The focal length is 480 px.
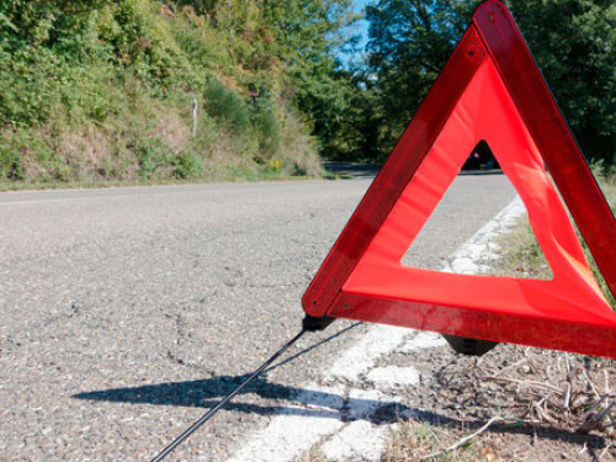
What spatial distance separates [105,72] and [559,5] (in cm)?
2011

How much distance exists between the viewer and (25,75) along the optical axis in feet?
35.4

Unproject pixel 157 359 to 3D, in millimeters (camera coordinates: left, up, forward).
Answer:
(547, -467, 1793)

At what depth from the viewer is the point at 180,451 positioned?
4.11ft

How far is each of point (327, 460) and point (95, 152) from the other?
11546 millimetres

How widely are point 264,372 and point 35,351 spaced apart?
0.88 m

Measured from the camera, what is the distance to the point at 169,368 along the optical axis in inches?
67.7

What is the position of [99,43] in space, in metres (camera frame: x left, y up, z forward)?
(5.48, 4.94, 13.08)

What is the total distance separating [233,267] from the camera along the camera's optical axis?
10.3ft

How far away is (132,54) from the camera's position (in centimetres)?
1437

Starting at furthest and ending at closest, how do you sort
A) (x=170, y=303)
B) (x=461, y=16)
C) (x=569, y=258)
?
(x=461, y=16) > (x=170, y=303) > (x=569, y=258)

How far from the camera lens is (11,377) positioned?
1.66 m

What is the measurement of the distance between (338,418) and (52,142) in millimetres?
11021

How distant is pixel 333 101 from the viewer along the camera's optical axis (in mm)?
32612

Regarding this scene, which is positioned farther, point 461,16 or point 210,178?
point 461,16

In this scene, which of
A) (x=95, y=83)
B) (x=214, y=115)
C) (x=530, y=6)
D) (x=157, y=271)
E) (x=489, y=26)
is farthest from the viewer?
(x=530, y=6)

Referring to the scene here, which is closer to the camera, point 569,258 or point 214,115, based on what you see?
point 569,258

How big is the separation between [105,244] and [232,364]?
2.48 meters

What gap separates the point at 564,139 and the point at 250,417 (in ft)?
3.70

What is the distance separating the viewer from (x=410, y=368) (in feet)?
5.55

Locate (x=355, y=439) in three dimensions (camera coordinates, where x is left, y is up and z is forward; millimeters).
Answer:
(-128, -557, 1282)

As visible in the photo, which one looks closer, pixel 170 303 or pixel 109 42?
pixel 170 303

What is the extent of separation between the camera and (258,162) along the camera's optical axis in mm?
18284
